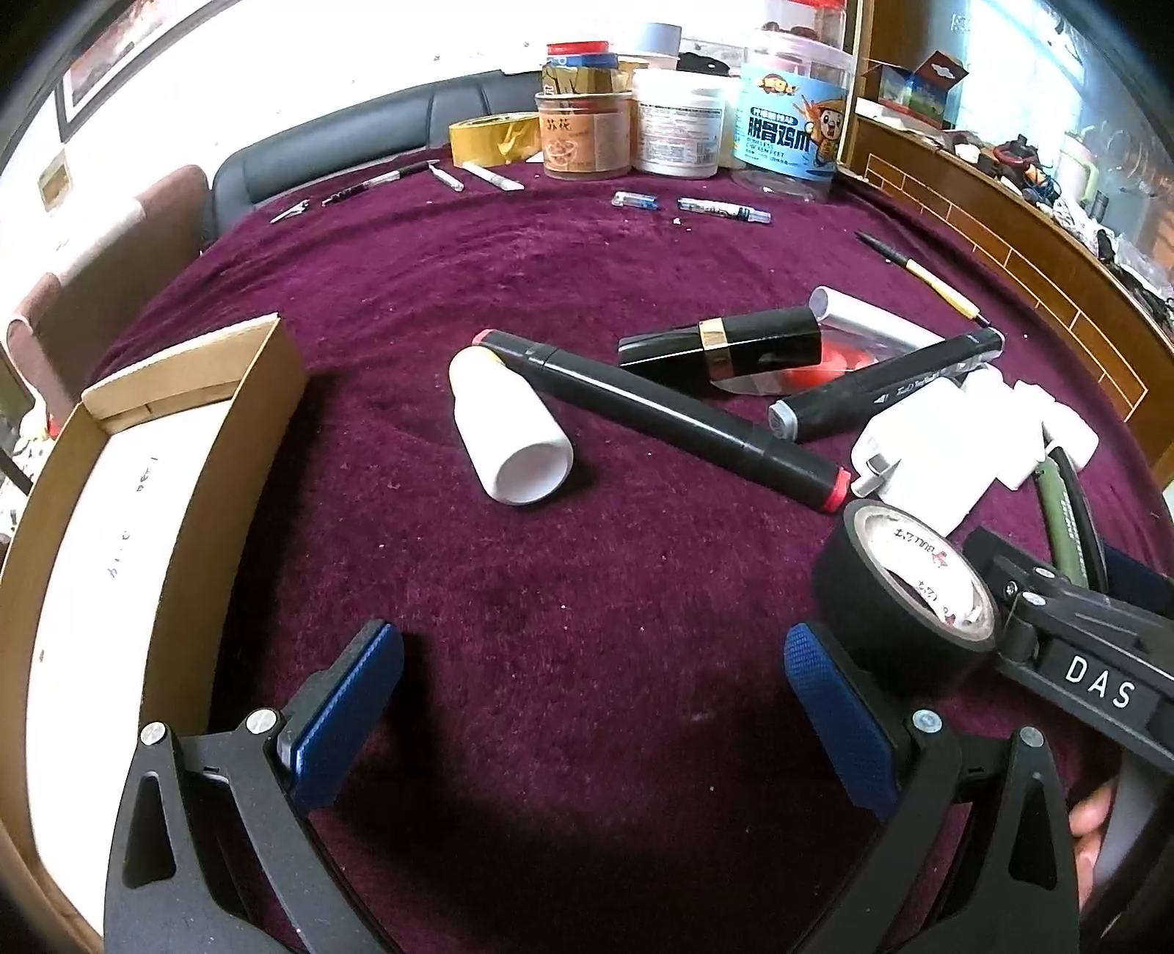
**Question:** Depth estimate for the yellow tape roll, please. Give it in mm. No need to be exact.
**Answer:** 338

**Question:** Depth estimate for the black lipstick tube, please. Give it in mm. No need to be exact.
**Answer:** 139

**Question:** Depth estimate for the small white bottle, please. Give it in mm. No need to be exact.
**Answer:** 116

**Question:** The small white bottle: how wide (mm)? No need to be exact.
**Answer:** 25

